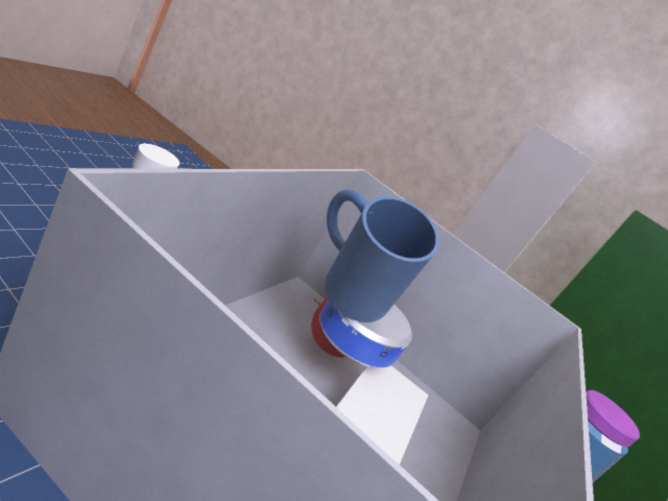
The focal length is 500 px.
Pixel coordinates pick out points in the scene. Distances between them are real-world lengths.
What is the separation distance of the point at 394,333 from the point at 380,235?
8.9 centimetres

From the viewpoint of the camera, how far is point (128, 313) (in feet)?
0.805

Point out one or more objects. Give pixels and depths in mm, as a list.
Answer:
- can (367, 336): 431 mm
- mug (370, 265): 383 mm

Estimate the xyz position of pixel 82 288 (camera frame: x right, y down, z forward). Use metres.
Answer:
(-0.130, 0.020, 0.257)

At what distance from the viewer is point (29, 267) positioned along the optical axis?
1.384 feet

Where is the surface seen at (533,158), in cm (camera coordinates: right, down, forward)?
(92.8, -42.8, 232.6)

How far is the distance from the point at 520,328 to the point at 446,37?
2.374 metres

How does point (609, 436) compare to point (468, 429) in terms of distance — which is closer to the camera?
point (609, 436)

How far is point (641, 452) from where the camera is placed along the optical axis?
1.493m

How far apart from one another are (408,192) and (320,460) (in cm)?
264.8

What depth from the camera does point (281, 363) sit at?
0.212 meters

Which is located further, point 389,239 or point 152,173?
point 389,239

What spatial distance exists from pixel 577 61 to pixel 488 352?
89.74 inches

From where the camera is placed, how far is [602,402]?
0.473m

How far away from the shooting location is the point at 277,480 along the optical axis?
0.221 metres

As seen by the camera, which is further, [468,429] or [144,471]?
[468,429]

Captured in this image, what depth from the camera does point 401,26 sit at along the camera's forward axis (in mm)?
2654

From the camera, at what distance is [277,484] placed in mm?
221
